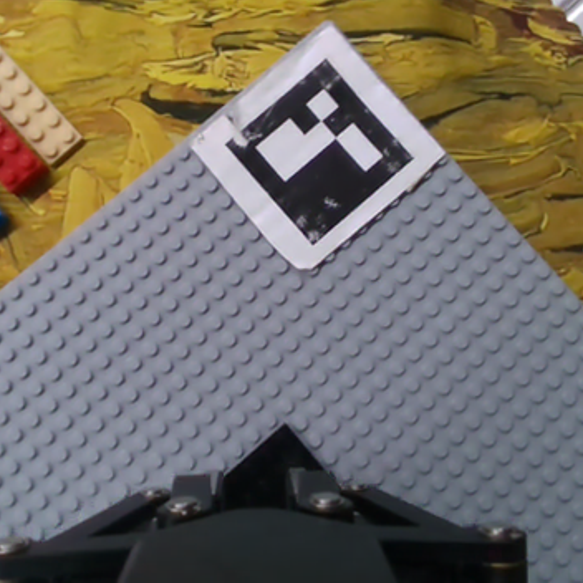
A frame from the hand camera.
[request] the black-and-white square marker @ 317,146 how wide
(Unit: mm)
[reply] Best guess: 71 millimetres.
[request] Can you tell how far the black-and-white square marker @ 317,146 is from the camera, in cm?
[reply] Approximately 28.1 centimetres.
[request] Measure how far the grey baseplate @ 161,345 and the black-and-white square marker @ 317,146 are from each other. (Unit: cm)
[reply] About 9.4 centimetres, straight-line.
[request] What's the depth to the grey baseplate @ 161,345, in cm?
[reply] Close to 27.5 centimetres.
